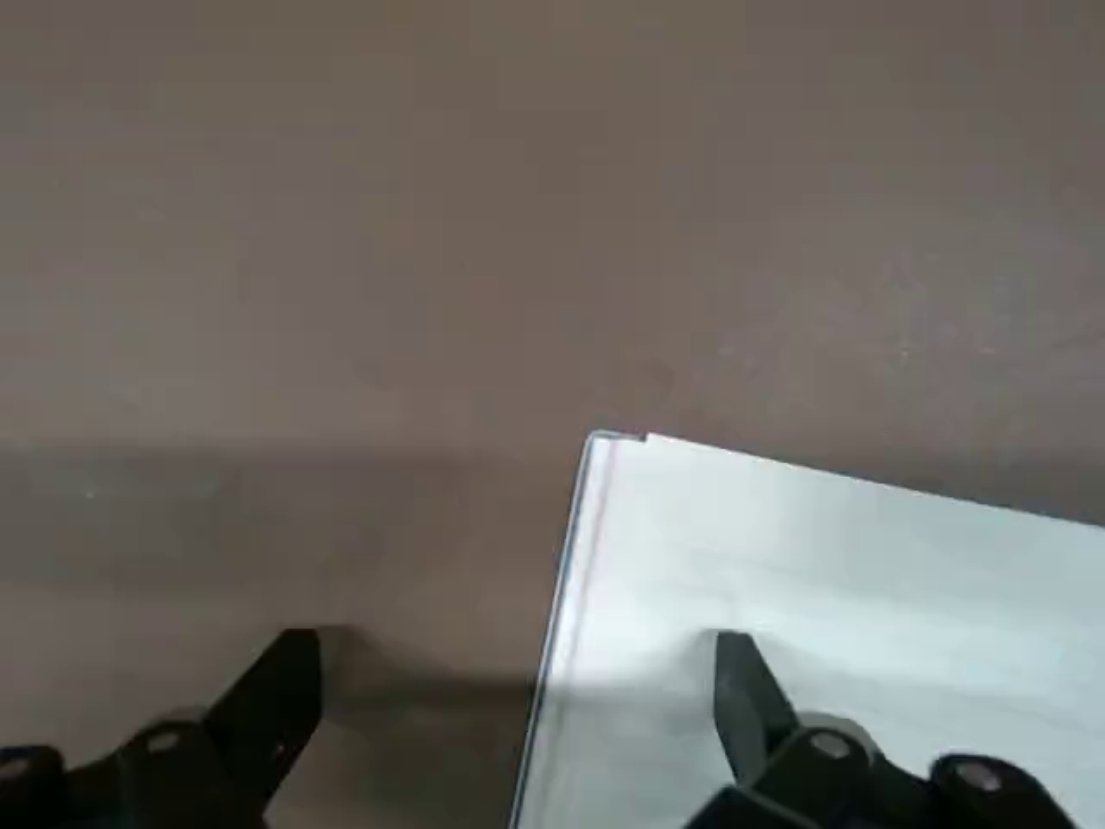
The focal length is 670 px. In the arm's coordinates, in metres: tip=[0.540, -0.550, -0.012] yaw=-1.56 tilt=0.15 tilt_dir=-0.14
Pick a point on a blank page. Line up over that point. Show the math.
Blank page: pixel (929, 620)
Where the gripper would land: (520, 641)
Gap right in the image ~ 0.086 m
Gap up in the image ~ 0.008 m
Image right, in the arm's axes = (cos(yaw), sin(yaw)) = (cos(-1.56), sin(-1.56)) = (0.011, -1.000)
Image up, in the arm's axes = (-sin(yaw), cos(yaw)) = (1.000, 0.011)
Move = gap right * image right + gap up * image up = 0.086 * (0.011, -1.000) + 0.008 * (1.000, 0.011) = (0.009, -0.086) m
Target = tip + move = (0.540, -0.550) + (0.009, -0.086) = (0.549, -0.636) m
Length of the move = sqrt(0.009**2 + (-0.086)**2) = 0.086 m
Lined up to begin with (within 0.02 m)? 0.086 >= 0.02, so no
